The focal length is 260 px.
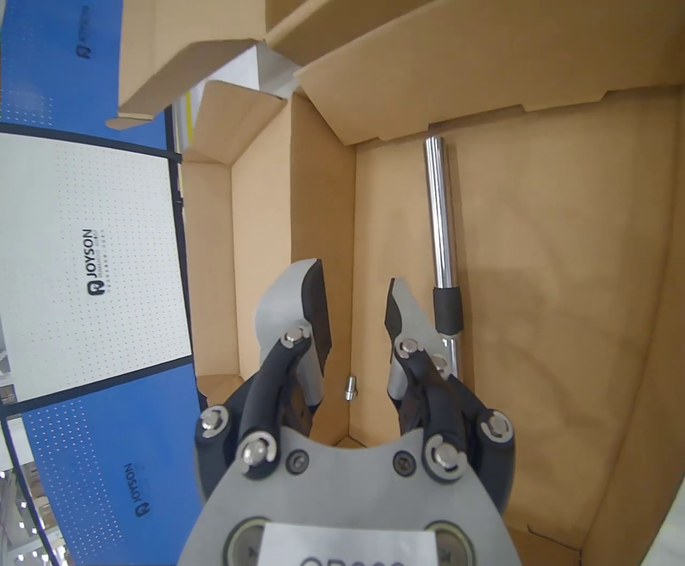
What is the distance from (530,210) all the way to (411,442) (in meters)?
0.166

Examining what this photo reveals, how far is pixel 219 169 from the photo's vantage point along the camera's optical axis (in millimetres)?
337

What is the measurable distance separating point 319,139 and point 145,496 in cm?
247.7

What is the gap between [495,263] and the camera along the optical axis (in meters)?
0.176

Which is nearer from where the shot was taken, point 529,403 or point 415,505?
point 415,505

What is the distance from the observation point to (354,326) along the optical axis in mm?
265

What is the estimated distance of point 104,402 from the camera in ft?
4.953

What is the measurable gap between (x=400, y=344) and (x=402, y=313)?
19 mm

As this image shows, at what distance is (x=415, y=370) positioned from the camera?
0.274 ft

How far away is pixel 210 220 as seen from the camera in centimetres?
34.6

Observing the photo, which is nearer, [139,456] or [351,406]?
[351,406]

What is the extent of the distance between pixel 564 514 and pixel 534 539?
2.6cm

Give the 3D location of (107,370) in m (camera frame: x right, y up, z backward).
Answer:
(-1.241, -0.458, -1.323)

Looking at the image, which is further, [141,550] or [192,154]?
[141,550]

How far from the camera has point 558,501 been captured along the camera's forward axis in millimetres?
153

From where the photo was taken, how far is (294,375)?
0.286 ft

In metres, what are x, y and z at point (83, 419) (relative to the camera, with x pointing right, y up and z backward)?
(-1.515, -0.803, -1.421)

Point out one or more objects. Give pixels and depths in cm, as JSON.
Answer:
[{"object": "small metal pin", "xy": [351, 387], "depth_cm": 26.7}]
